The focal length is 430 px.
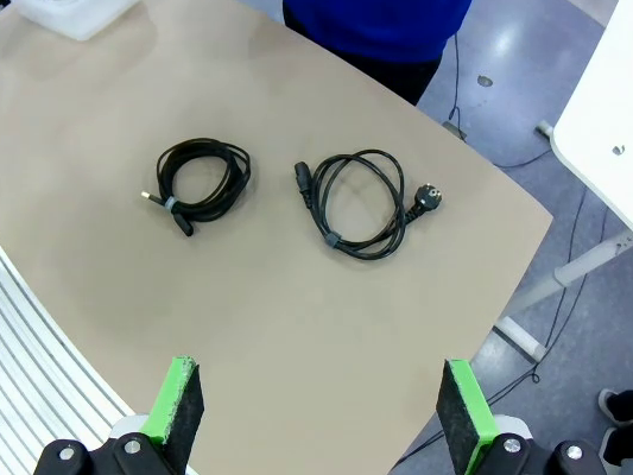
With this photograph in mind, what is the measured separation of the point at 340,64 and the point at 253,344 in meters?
0.472

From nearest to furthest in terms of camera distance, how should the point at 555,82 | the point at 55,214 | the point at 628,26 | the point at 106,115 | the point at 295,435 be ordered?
the point at 295,435
the point at 55,214
the point at 106,115
the point at 628,26
the point at 555,82

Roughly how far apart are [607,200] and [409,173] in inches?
15.73

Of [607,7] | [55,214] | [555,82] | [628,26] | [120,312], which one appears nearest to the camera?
[120,312]

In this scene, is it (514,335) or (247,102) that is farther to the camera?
(514,335)

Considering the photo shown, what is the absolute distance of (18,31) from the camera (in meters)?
0.694

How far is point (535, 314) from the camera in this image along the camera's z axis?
4.854ft

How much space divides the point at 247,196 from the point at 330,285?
16.4cm

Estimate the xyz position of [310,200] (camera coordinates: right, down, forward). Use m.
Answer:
(-0.008, -0.049, 0.560)

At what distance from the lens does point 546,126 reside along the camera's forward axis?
1796 mm

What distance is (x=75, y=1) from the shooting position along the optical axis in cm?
57.7

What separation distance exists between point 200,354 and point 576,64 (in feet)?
8.456

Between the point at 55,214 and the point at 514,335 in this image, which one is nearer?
the point at 55,214

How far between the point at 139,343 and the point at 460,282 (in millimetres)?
420

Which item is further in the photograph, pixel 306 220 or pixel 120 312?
pixel 306 220

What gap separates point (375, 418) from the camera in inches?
18.75

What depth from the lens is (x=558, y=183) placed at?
172.0 cm

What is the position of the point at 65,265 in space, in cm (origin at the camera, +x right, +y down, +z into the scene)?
(-33.8, 3.4, 51.4)

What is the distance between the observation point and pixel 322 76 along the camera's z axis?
67.2 centimetres

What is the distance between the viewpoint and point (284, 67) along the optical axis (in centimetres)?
67.4

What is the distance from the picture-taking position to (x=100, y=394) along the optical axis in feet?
1.910

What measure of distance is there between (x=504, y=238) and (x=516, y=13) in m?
2.323

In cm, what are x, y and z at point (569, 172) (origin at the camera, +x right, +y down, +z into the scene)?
(117.1, -31.1, 175.0)
